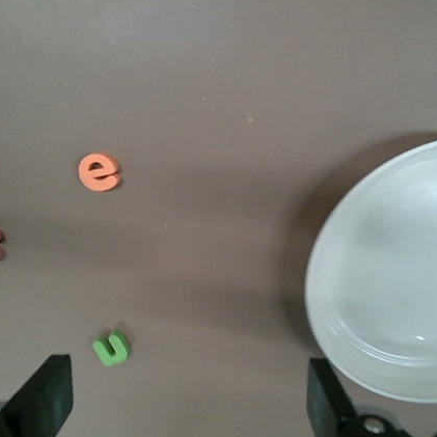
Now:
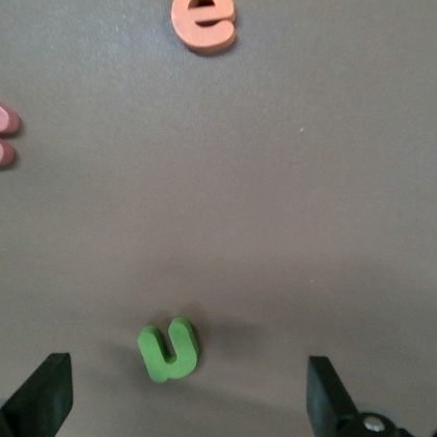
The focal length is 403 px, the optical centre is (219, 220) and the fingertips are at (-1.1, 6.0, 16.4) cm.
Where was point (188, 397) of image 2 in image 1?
[126, 373]
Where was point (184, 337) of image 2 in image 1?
[119, 340]
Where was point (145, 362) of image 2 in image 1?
[99, 356]
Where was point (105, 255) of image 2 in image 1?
[65, 302]
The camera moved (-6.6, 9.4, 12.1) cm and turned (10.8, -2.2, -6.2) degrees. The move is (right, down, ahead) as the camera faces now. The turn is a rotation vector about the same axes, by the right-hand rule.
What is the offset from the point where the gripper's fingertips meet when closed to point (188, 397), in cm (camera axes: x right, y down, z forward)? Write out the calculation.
In image 1: (126, 373)
Lens distortion: small
Without the rotation = (126, 373) rotated by (-10.8, 2.2, 6.2) degrees = (113, 454)
Disparity in x = 113 - 188 = -75 px
Pixels from centre = 113 - 219 = -106 px
Depth = (focal length * move right - pixels from centre * move ahead) / disparity = (403 * (-6.6) - (-106) * 12.1) / (-75) = (-2659.8 - (-1282.6)) / (-75) = -1377.2 / (-75) = 18.4 cm
Right of the camera = (x - centre x) * depth / focal length = (188 - 219) * 18.4 / 403 = -1.4 cm
Down from the camera = (y - centre y) * depth / focal length = (397 - 220) * 18.4 / 403 = 8.1 cm
From the fingertips = (right, down, depth) - fingertips = (-1.4, 8.1, 18.4) - (-1.1, 6.0, 16.4) = (-0.3, 2.1, 2.0) cm
Between the fingers? no
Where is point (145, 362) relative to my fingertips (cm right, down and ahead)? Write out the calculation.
In image 1: (99, 356)
Lens distortion: small
Without the rotation = (99, 356) rotated by (-10.8, 2.2, 6.2) degrees = (87, 431)
Disparity in y = 431 - 362 = 69 px
Pixels from centre = 431 - 220 = 211 px
Depth = (focal length * move down - pixels from centre * move ahead) / disparity = (403 * 9.4 - 211 * 12.1) / 69 = (3788.2 - 2553.1) / 69 = 1235.1 / 69 = 17.9 cm
Right of the camera = (x - centre x) * depth / focal length = (145 - 219) * 17.9 / 403 = -3.3 cm
Down from the camera = (y - centre y) * depth / focal length = (362 - 220) * 17.9 / 403 = 6.3 cm
From the fingertips = (right, down, depth) - fingertips = (-3.3, 6.3, 17.9) - (-1.1, 6.0, 16.4) = (-2.2, 0.3, 1.5) cm
Between the fingers? no
